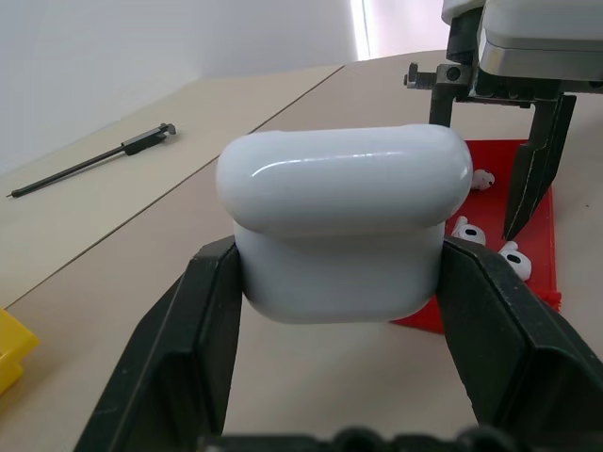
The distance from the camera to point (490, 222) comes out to 8.5 in.
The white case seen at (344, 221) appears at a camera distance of 2.9 in.
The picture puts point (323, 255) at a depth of 3.4 in.
